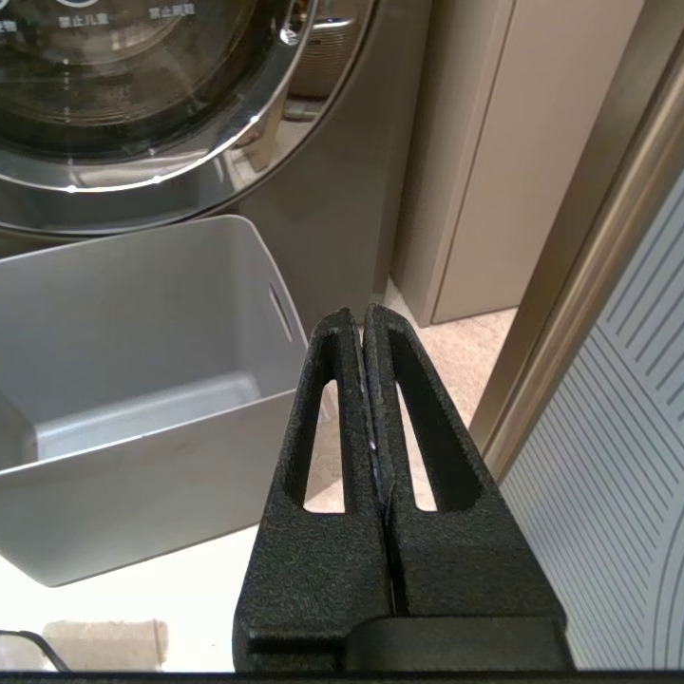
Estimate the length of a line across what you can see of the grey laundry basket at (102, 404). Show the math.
Real span ≈ 36.3 cm
Edges: (67, 245), (137, 560)
Span in the image = sqrt((137 - 67)^2 + (560 - 245)^2) = 323 px
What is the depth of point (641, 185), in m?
0.342
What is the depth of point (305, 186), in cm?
69.4
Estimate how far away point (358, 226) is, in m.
0.776
